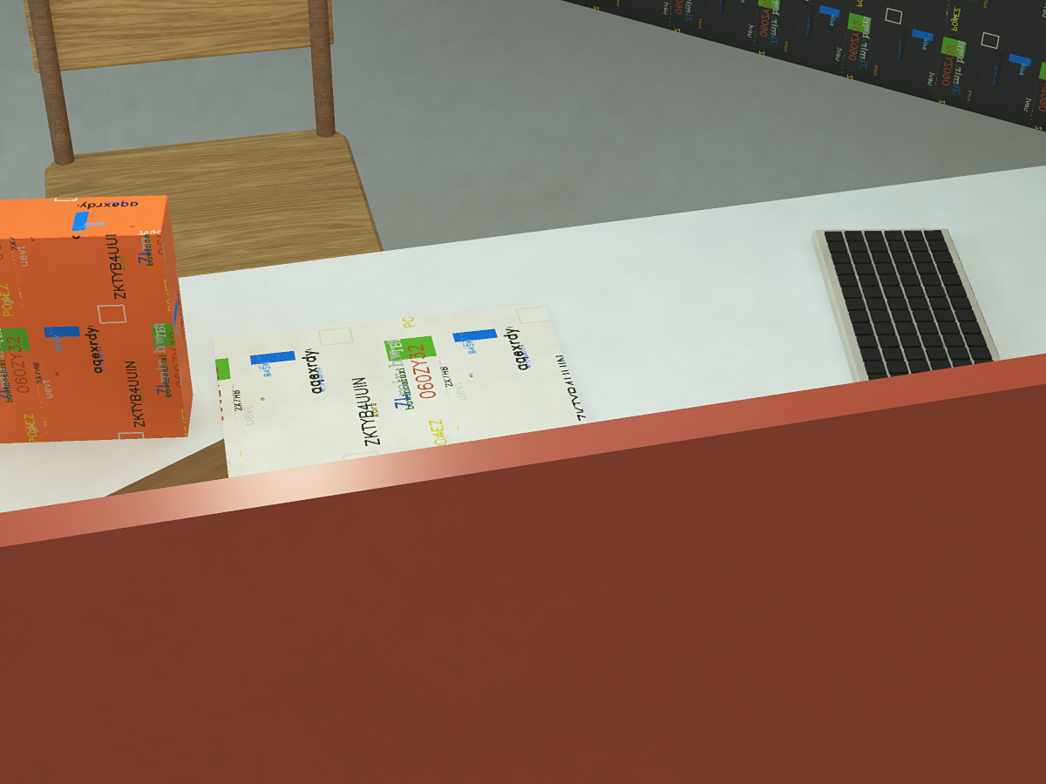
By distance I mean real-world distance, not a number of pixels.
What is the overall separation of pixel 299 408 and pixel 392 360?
0.101 metres

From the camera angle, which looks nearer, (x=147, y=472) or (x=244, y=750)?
(x=244, y=750)

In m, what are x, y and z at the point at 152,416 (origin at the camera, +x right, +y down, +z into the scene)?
(-0.301, 0.020, 1.480)

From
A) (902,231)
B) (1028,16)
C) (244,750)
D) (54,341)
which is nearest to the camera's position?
(244,750)

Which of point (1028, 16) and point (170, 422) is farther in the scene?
point (1028, 16)

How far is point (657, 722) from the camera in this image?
2.733 ft

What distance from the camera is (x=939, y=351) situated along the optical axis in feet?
5.156

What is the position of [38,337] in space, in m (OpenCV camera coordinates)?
(-0.379, -0.043, 1.426)

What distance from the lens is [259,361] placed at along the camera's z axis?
157.5cm

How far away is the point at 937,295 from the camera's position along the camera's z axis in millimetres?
1640

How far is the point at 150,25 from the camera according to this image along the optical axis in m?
2.538

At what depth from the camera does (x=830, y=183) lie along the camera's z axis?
3.496m

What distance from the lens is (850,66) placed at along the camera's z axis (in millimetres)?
3826

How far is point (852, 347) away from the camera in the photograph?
1581 mm

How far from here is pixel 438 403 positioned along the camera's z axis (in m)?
1.530

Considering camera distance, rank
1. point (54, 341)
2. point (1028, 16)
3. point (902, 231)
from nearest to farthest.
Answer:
point (54, 341) → point (902, 231) → point (1028, 16)

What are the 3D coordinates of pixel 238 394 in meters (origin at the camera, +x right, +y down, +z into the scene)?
(-0.240, 0.002, 1.538)

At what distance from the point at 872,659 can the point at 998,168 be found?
9.393 ft

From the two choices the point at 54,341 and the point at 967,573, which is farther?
the point at 54,341

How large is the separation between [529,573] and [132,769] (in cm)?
18.7

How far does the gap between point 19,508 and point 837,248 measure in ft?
2.541

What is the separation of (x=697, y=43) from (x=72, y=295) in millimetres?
2748

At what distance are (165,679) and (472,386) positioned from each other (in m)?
0.824
